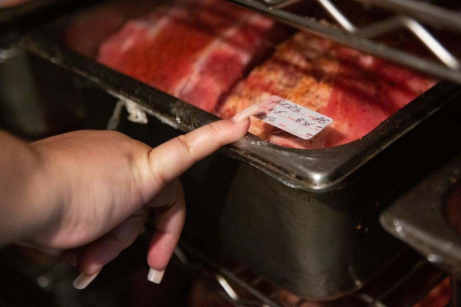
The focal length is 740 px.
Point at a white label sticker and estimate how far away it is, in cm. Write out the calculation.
Pixel: (292, 117)
Opposite edges: (259, 106), (326, 125)
Size in the image = √((326 − 259)² + (125 − 106)²) = 70 px
Real size ≈ 4.9 cm
Depth = focal length × real size ÷ size in the image = 740 × 4.9 ÷ 70 = 51.8 cm
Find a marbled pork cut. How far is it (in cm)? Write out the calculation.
Pixel: (327, 89)
Opposite edges: (229, 95), (432, 84)
Size in the image = √((432 − 229)² + (95 − 84)²) = 203 px
Real size ≈ 16.4 cm
Depth = focal length × real size ÷ size in the image = 740 × 16.4 ÷ 203 = 59.8 cm
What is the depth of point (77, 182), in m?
0.442
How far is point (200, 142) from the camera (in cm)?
46.8
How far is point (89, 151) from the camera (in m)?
0.454
